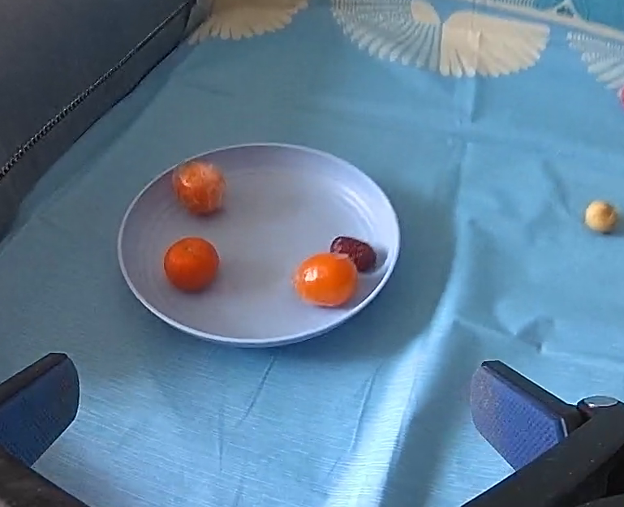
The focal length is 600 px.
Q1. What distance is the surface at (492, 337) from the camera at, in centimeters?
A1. 38.4cm or so.

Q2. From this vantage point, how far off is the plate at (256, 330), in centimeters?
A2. About 38.9cm.

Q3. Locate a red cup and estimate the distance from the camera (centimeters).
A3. I don't see a red cup.

